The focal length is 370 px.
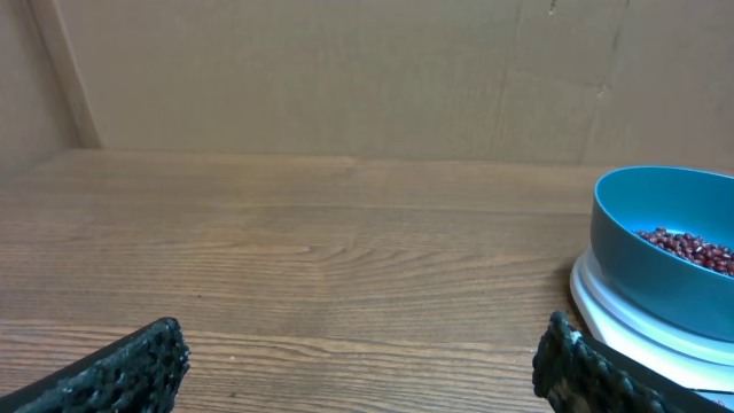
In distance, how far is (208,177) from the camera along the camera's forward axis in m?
0.552

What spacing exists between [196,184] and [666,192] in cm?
55.9

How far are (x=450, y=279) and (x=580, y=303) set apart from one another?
4.41 inches

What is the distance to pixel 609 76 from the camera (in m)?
0.546

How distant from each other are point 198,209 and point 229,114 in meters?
0.203

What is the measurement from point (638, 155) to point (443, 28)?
382 mm

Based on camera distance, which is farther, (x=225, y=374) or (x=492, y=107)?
(x=492, y=107)

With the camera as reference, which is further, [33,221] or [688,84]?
[688,84]

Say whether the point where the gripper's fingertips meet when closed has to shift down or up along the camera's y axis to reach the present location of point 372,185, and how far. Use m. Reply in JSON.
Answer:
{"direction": "up", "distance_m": 0.065}

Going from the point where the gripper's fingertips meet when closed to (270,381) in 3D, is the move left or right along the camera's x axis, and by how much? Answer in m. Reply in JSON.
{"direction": "left", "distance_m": 0.070}

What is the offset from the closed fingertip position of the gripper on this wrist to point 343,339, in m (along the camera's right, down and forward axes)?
(-0.019, 0.073, 0.206)

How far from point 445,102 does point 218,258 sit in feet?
1.308

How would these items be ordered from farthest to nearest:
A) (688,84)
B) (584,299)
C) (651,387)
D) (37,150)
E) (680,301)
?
(37,150) → (688,84) → (584,299) → (680,301) → (651,387)

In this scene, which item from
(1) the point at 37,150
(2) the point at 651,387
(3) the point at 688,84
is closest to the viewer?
(2) the point at 651,387

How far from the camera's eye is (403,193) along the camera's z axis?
511mm

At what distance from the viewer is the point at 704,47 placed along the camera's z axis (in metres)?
0.521

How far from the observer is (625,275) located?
266 mm

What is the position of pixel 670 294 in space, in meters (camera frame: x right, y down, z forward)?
(0.199, 0.057, 0.243)

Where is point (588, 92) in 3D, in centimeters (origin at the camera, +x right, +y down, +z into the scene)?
(33.3, -17.4, 55.8)

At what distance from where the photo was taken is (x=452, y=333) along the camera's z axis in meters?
0.307

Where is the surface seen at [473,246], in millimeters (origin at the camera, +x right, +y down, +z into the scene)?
(114, 42, 407)

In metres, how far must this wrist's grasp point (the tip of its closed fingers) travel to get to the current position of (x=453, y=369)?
0.212

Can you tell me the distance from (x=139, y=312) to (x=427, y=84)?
47.0 cm

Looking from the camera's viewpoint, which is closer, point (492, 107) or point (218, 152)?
point (492, 107)

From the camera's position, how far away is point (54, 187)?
0.527 meters

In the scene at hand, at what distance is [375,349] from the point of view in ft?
0.962

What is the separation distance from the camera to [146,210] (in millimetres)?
471
